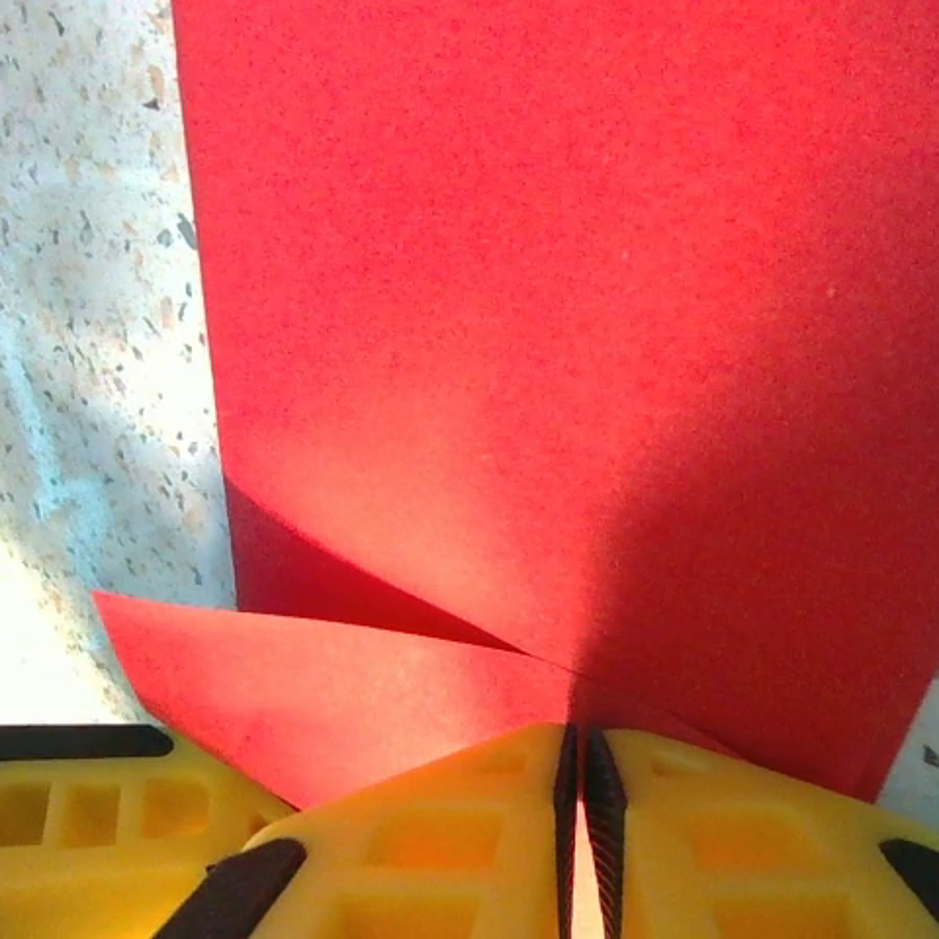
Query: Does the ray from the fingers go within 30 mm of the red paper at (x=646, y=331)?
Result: no
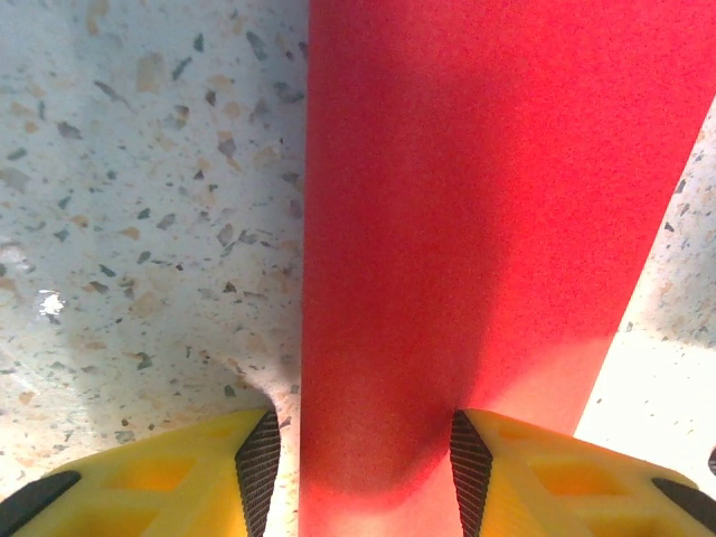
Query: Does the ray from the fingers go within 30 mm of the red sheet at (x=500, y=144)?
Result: no
